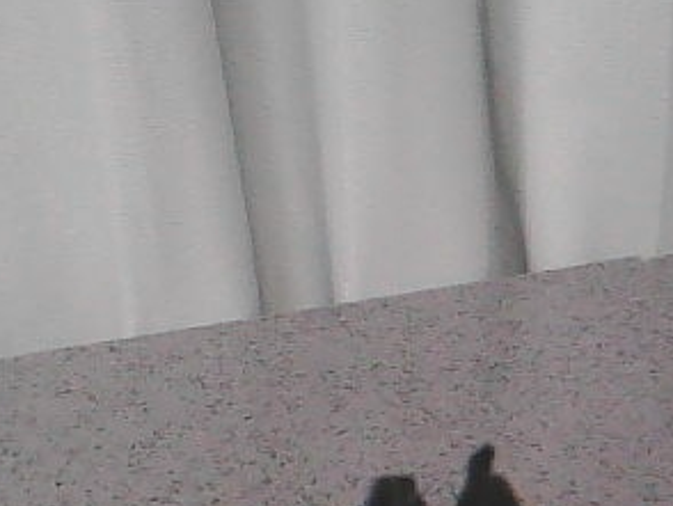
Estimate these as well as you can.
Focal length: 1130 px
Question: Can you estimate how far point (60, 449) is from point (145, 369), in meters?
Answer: They're about 0.068 metres apart.

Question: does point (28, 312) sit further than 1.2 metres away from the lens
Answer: no

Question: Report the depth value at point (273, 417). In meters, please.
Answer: It's about 0.525 metres away.

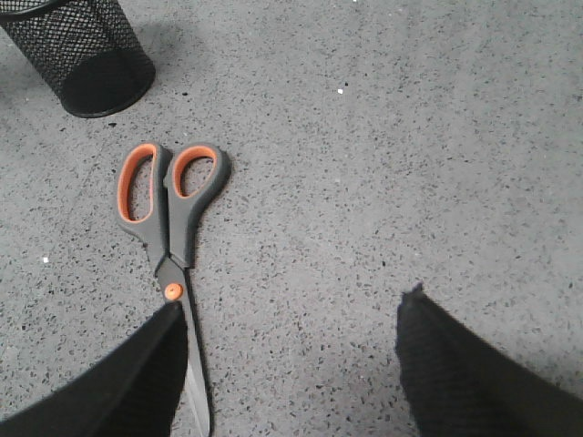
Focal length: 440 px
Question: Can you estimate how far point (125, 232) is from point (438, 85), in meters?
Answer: They're about 0.244 metres apart.

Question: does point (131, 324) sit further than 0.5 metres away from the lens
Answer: no

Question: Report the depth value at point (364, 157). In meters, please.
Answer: It's about 0.301 metres away.

